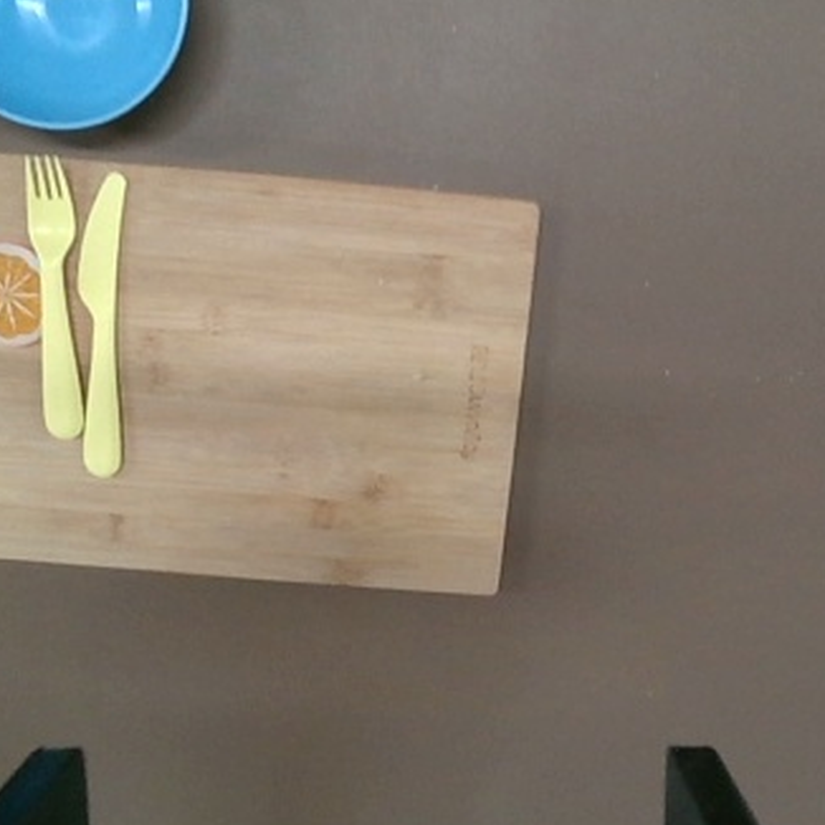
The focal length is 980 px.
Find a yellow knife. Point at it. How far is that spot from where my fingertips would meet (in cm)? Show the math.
Where the fingertips would meet: pixel (379, 768), depth ≈ 16.4 cm
Yellow knife: pixel (97, 261), depth ≈ 54.6 cm
Ahead = object depth - fingertip depth = 54.6 - 16.4 = 38.2 cm
Right of the fingertips ≈ -18.1 cm
Down from the fingertips ≈ -13.8 cm
Distance = sqrt(ahead^2 + right^2 + down^2) = sqrt(38.2^2 + (-18.1)^2 + (-13.8)^2) = 44.5 cm
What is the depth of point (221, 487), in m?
0.581
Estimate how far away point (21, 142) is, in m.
0.545
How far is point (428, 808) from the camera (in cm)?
64.7
